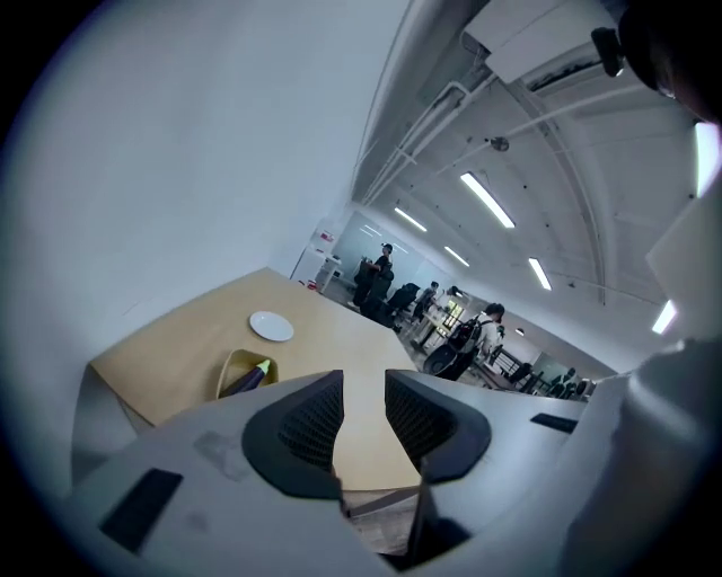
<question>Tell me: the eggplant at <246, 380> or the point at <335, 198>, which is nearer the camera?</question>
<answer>the eggplant at <246, 380></answer>
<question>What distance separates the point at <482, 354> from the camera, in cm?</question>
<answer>172.3 centimetres</answer>
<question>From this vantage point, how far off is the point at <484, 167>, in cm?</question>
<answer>205.7 centimetres</answer>
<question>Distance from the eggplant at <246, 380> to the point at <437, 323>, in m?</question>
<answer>3.379 metres</answer>
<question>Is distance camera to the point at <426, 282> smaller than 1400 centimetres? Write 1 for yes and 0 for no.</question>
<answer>1</answer>
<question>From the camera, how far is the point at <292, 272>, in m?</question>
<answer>2.036 metres</answer>
